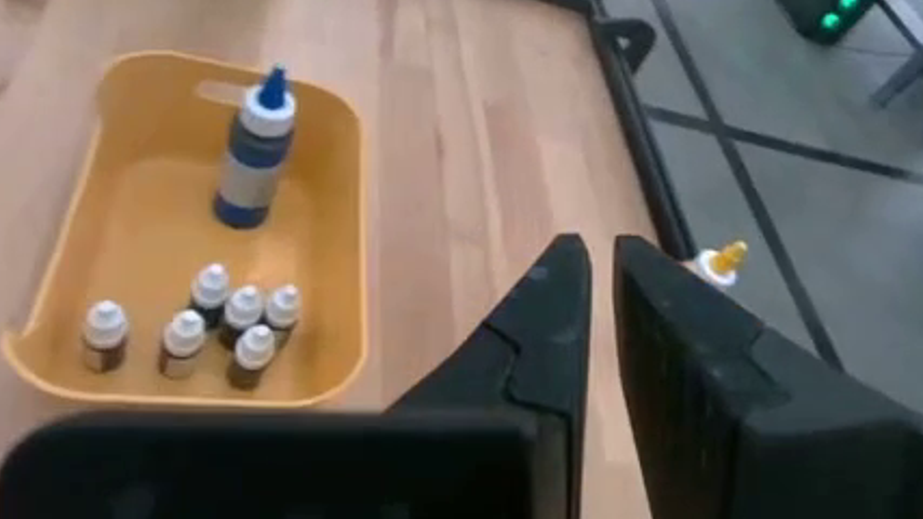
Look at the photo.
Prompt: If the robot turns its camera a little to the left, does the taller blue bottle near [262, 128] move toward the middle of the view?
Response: Yes.

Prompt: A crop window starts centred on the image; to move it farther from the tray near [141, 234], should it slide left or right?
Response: Right.

